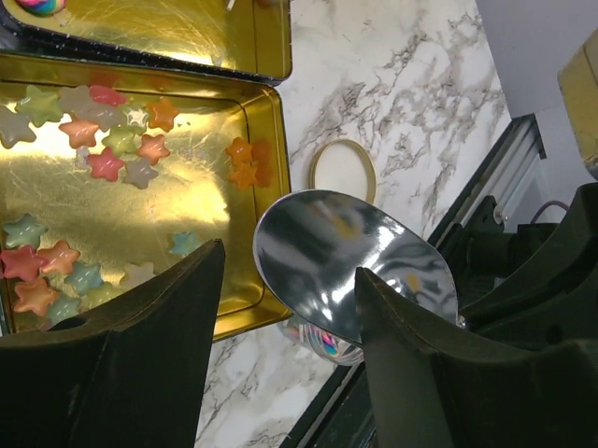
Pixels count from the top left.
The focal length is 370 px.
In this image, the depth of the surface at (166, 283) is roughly 4.2 inches.
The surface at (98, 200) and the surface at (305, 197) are 5.9 inches apart.
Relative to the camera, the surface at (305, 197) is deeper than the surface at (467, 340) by 3.6 inches.
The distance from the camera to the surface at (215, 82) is 9.7 inches.
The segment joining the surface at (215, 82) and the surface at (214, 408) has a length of 9.8 inches.
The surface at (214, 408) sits 11.5 inches from the camera.
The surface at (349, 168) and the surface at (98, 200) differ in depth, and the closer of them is the surface at (98, 200).
